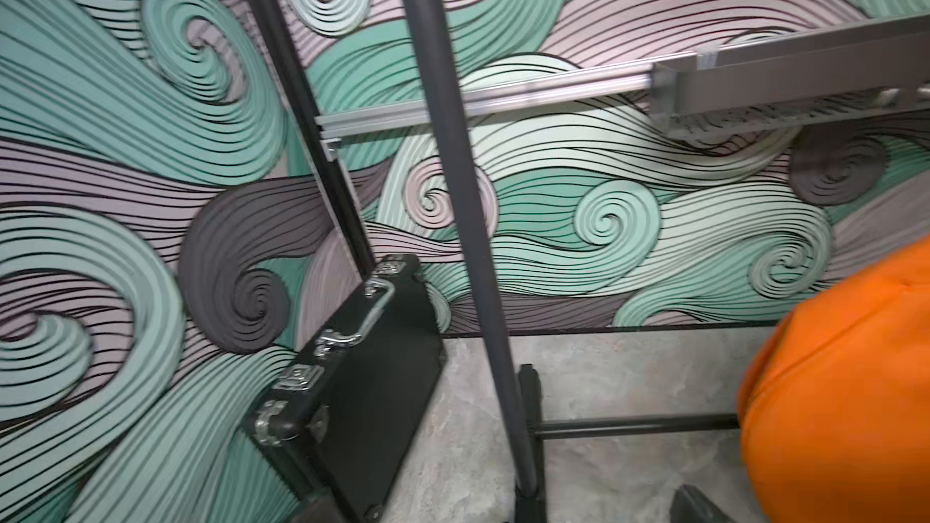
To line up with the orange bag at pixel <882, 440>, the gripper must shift right.
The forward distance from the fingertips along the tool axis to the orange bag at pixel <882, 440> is 0.116 metres.
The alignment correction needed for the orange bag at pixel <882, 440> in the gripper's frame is 0.265 metres right and 0.107 metres down.
